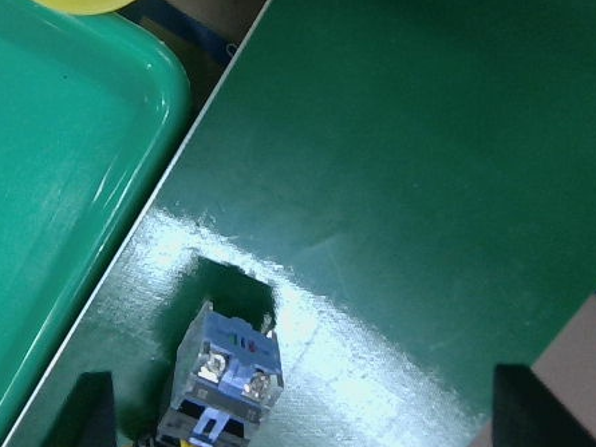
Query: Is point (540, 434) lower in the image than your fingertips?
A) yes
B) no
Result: A
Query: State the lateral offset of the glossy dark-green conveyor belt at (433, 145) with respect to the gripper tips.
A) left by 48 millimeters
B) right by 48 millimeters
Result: B
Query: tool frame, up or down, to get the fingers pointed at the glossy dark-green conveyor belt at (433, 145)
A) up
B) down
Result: A
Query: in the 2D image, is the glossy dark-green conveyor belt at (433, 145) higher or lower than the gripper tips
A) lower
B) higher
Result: B
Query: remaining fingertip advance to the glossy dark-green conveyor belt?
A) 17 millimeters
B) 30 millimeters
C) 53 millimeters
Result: C
